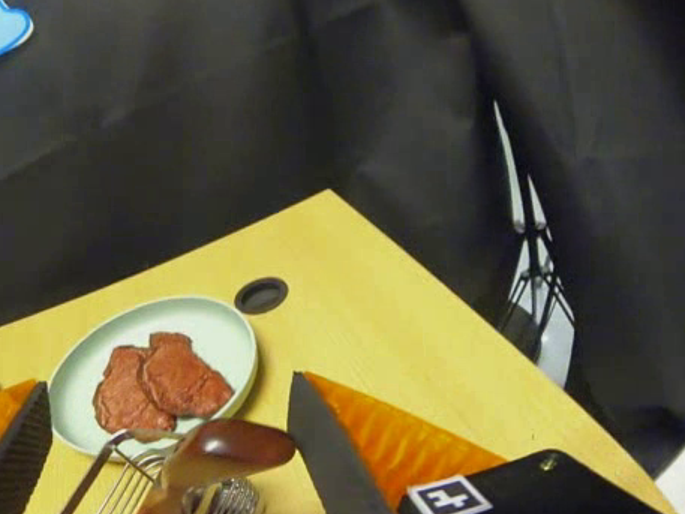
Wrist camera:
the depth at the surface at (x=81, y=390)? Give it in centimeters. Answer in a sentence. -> The estimated depth of the surface at (x=81, y=390) from the camera is 40.5 cm.
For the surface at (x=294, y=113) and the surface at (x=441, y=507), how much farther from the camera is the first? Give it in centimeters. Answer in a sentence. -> The difference in camera distance, the surface at (x=294, y=113) minus the surface at (x=441, y=507), is 58.7 cm.
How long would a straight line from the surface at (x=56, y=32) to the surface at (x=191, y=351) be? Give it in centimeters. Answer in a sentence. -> From the surface at (x=56, y=32) to the surface at (x=191, y=351) it is 49.0 cm.
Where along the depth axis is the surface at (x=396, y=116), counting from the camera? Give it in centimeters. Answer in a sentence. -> The camera is separated from the surface at (x=396, y=116) by 67.7 cm.
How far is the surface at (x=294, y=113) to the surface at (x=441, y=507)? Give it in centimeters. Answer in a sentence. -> The straight-line distance between the surface at (x=294, y=113) and the surface at (x=441, y=507) is 65.9 cm.
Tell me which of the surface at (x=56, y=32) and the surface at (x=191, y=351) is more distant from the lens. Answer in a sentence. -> Of the two, the surface at (x=56, y=32) and the surface at (x=191, y=351), the farther is the surface at (x=56, y=32).
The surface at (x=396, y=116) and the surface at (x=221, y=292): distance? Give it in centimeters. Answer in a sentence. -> The surface at (x=396, y=116) and the surface at (x=221, y=292) are 38.2 cm apart.
